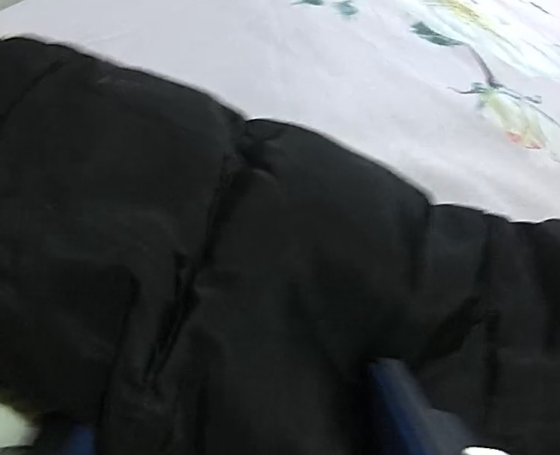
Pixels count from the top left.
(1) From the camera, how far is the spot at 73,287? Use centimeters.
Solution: 7.9 centimeters
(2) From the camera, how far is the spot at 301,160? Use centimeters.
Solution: 10.8 centimeters
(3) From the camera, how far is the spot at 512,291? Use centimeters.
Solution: 10.8 centimeters
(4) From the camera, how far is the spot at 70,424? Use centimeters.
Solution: 7.8 centimeters
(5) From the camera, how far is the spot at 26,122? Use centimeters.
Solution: 9.8 centimeters
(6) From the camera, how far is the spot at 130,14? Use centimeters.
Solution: 21.2 centimeters
